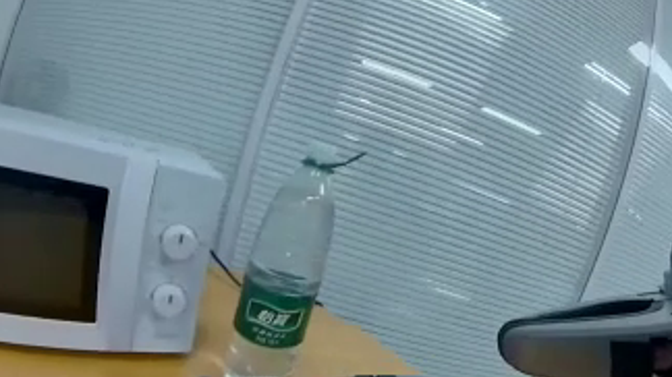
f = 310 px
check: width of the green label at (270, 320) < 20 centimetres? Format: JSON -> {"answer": true}
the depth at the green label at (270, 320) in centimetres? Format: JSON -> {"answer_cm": 32.9}
